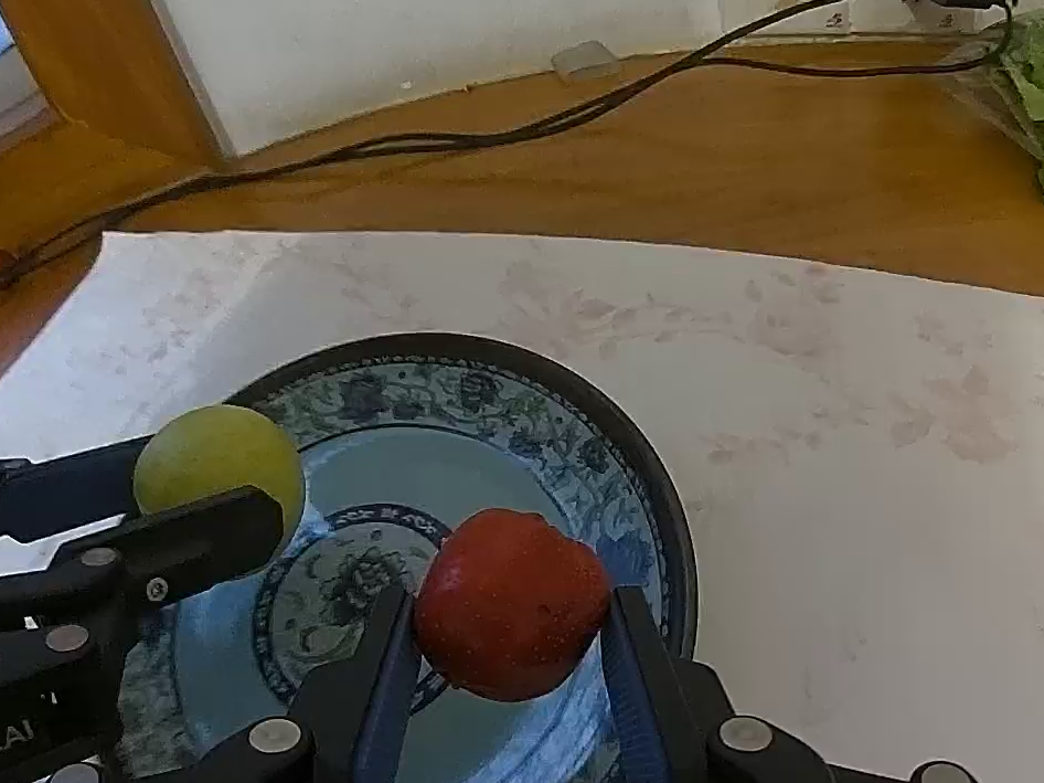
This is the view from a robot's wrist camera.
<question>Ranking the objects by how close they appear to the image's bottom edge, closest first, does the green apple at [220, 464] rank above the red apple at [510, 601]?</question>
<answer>no</answer>
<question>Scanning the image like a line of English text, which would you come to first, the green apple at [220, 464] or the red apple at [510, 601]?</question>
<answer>the green apple</answer>
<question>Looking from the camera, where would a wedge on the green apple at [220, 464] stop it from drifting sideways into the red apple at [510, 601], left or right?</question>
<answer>right</answer>
